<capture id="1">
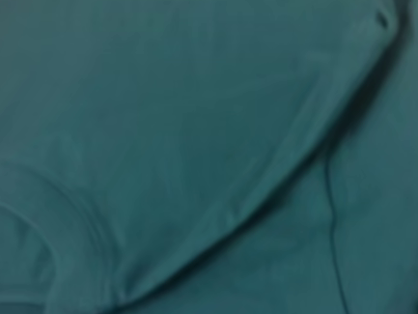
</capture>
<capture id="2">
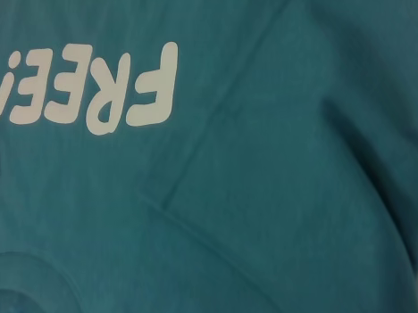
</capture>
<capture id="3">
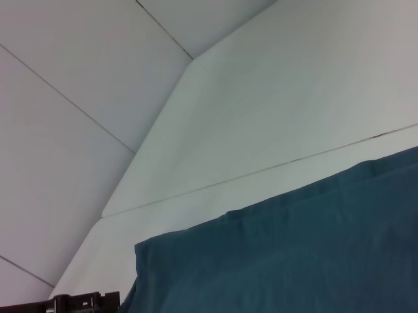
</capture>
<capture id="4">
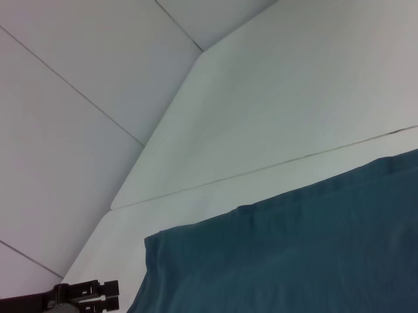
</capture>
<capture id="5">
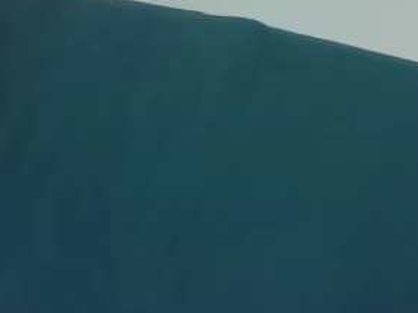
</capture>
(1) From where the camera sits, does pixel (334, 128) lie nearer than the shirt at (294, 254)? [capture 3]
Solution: no
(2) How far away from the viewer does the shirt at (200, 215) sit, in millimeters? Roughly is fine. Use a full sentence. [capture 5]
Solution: The shirt at (200, 215) sits 383 millimetres from the camera.
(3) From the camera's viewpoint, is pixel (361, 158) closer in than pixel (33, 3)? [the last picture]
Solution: yes
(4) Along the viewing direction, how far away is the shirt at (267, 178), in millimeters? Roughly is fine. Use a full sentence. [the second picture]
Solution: In camera coordinates, the shirt at (267, 178) has a depth of 249 millimetres.
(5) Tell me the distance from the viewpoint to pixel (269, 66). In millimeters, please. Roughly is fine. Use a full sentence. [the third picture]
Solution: Relative to the camera, pixel (269, 66) sits at a depth of 772 millimetres.
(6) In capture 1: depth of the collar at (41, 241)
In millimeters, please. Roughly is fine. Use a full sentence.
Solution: In camera coordinates, the collar at (41, 241) has a depth of 290 millimetres.
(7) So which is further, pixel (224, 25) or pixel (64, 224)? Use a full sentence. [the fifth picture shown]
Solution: Comparing how far pixel (224, 25) and pixel (64, 224) are from the camera, the farther is pixel (224, 25).
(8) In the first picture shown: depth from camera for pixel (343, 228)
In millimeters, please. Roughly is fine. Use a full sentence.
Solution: From where the picture was taken, pixel (343, 228) is about 235 millimetres away.
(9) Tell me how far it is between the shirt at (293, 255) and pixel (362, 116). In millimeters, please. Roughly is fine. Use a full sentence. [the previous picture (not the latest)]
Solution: Taking depth into account, the shirt at (293, 255) and pixel (362, 116) are 188 millimetres apart.
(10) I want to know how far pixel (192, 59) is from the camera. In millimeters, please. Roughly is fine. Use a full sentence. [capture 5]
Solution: The scene depth at pixel (192, 59) is 440 millimetres.
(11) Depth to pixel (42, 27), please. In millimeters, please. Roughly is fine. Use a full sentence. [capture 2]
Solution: The distance from the camera to pixel (42, 27) is 388 millimetres.
